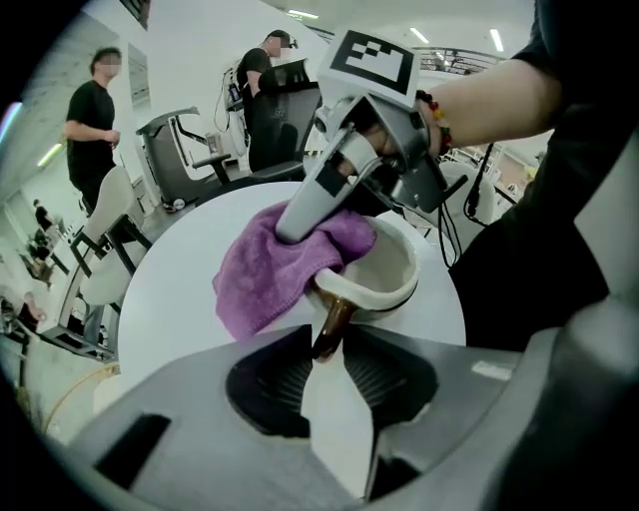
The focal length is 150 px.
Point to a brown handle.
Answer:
[337, 320]

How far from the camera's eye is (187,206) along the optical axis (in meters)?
1.446

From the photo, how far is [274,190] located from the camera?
30.8 cm

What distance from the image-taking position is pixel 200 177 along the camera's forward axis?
1422 mm

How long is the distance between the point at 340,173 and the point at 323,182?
0.015 meters

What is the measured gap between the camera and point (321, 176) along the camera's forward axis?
105mm

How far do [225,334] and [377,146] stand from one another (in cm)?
23.6

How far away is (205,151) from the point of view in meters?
1.359

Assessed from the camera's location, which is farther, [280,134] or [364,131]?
[280,134]

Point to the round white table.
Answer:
(166,300)

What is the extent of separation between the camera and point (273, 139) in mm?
713

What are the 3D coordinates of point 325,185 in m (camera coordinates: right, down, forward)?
(0.001, -0.052, 0.110)

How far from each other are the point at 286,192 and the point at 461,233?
61.4 cm

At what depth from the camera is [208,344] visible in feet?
0.414

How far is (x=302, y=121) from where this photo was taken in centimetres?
60.4

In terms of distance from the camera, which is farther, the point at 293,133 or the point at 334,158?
the point at 293,133

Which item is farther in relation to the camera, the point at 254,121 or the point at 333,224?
the point at 254,121

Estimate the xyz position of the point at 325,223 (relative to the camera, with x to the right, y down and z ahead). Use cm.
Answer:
(0.1, -2.5, 12.5)

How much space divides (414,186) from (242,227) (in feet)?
0.813

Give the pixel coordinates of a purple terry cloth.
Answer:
(266, 271)
